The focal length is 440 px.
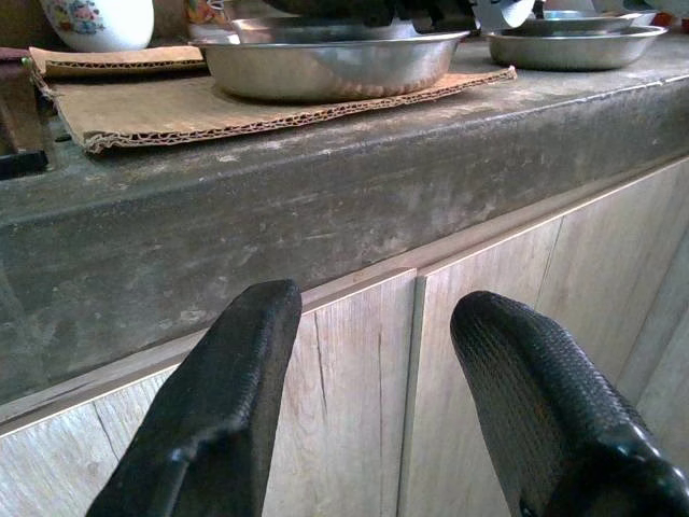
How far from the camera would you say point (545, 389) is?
0.214 feet

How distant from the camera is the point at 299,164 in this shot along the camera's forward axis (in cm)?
19.9

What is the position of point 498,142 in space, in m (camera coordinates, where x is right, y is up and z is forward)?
(0.094, 0.073, 0.272)

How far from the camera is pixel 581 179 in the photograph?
1.167 ft

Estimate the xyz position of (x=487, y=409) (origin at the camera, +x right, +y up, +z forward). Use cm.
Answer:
(2.7, -2.9, 8.4)

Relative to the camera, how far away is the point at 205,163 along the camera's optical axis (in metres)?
0.188

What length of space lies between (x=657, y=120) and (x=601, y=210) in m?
0.091

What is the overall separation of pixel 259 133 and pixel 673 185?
469mm

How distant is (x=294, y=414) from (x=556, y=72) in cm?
37.2

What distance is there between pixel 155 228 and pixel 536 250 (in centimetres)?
29.4

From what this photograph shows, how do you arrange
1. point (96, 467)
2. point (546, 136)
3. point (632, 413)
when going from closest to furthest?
point (632, 413) → point (96, 467) → point (546, 136)

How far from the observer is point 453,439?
0.440m

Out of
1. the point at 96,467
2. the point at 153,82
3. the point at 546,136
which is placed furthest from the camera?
the point at 153,82

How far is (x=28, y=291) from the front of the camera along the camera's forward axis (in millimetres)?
159

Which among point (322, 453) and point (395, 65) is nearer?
point (395, 65)

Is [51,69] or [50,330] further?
[51,69]

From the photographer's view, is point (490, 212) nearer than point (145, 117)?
No

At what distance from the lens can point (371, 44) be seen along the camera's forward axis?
228 mm

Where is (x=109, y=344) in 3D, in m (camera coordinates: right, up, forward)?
(-0.102, -0.036, 0.186)

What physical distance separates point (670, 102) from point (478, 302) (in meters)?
0.412

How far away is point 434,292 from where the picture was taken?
300 millimetres

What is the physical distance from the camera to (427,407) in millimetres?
373

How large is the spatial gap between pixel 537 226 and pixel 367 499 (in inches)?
11.09
